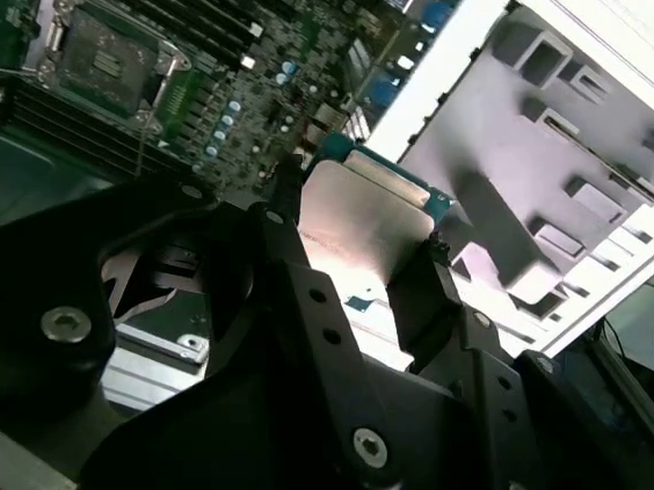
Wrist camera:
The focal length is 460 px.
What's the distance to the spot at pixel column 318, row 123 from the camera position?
approx. 34.8 cm
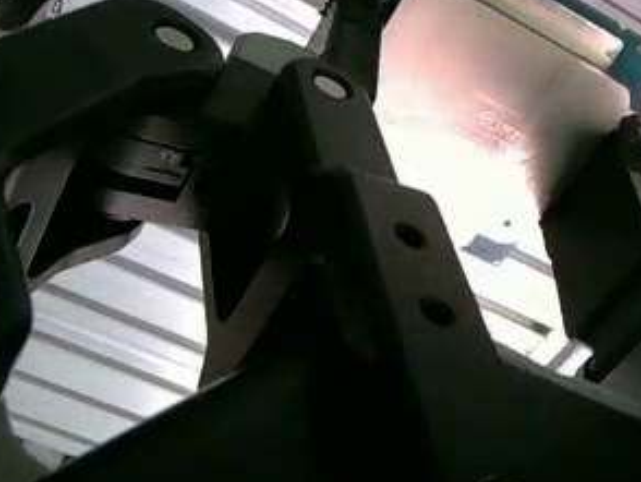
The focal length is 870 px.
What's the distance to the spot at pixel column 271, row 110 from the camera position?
approx. 10.7 cm
